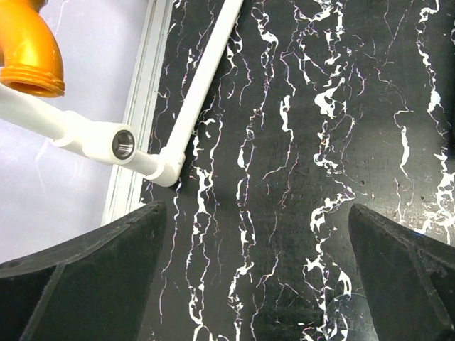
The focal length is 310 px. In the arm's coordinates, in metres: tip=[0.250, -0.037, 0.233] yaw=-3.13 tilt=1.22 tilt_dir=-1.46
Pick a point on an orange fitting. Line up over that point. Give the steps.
Orange fitting: pixel (22, 42)
Where the gripper would land: (310, 248)
Offset right in the image ≈ -0.066 m
Offset up in the image ≈ 0.050 m
Image right, in the arm's axes = (cos(yaw), sin(yaw)) = (cos(-3.13), sin(-3.13)) = (-1.000, -0.012)
Image up, in the arm's axes = (-sin(yaw), cos(yaw)) = (0.012, -1.000)
Move = offset right × image right + offset up × image up = -0.066 × (-1.000, -0.012) + 0.050 × (0.012, -1.000) = (0.067, -0.049) m
Target = tip + move = (0.250, -0.037) + (0.067, -0.049) = (0.317, -0.086) m
Length of the move = √(0.067² + (-0.049)²) = 0.083 m
Lined up before moving (within 0.02 m)? 0.083 ≥ 0.02, so no
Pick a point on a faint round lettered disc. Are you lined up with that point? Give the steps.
Faint round lettered disc: pixel (342, 316)
Where the gripper would land: (310, 248)
Offset right in the image ≈ 0.030 m
Offset up in the image ≈ -0.069 m
Image right, in the arm's axes = (cos(yaw), sin(yaw)) = (cos(-3.13), sin(-3.13)) = (-1.000, -0.012)
Image up, in the arm's axes = (-sin(yaw), cos(yaw)) = (0.012, -1.000)
Move = offset right × image right + offset up × image up = 0.030 × (-1.000, -0.012) + (-0.069) × (0.012, -1.000) = (-0.031, 0.069) m
Target = tip + move = (0.250, -0.037) + (-0.031, 0.069) = (0.219, 0.032) m
Length of the move = √((-0.031)² + 0.069²) = 0.076 m
Lined up (within 0.02 m)? 0.076 ≥ 0.02, so no
